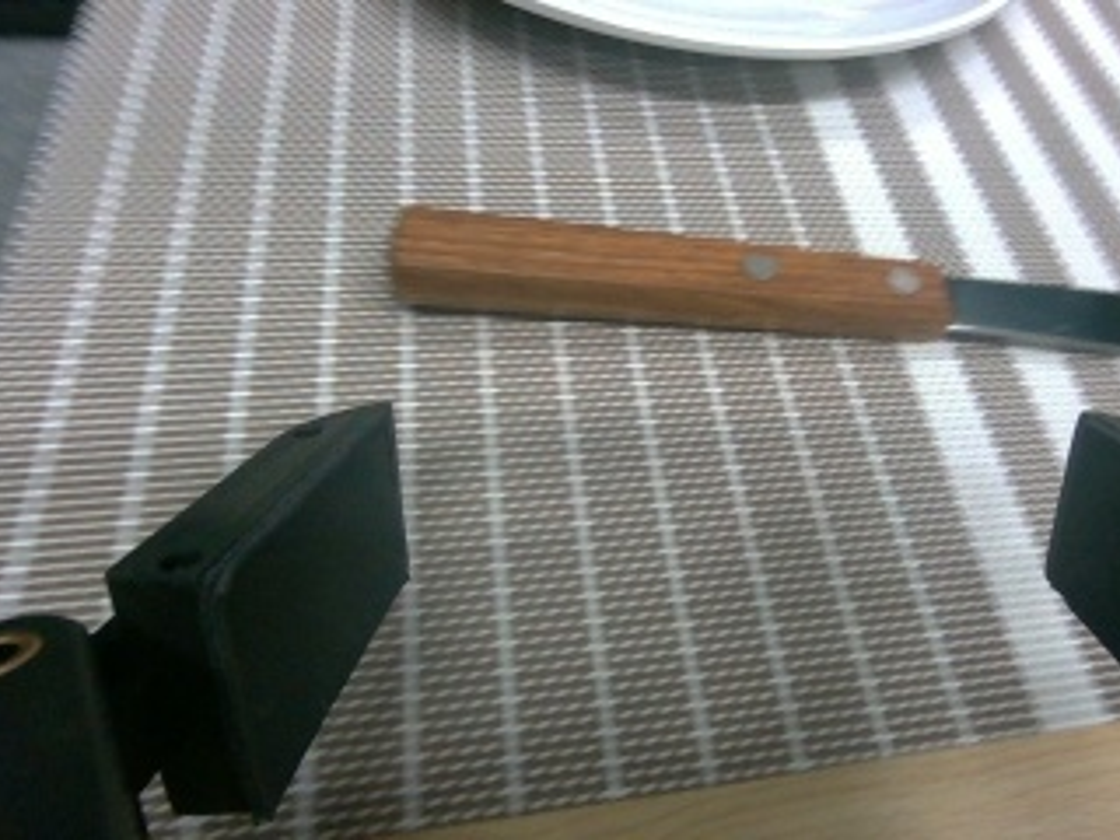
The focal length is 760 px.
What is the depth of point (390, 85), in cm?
16.0
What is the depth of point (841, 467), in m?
0.13
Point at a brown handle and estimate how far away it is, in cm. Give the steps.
Pixel: (481, 264)
Edge pixels: (392, 254), (946, 309)
Apparent span = √((946 − 392)² + (309 − 254)²) = 557 px
Real span ≈ 9.7 cm
Depth = focal length × real span ÷ apparent span = 760 × 9.7 ÷ 557 = 13.2 cm
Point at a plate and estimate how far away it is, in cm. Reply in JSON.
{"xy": [778, 40], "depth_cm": 15.9}
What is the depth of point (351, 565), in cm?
8.0
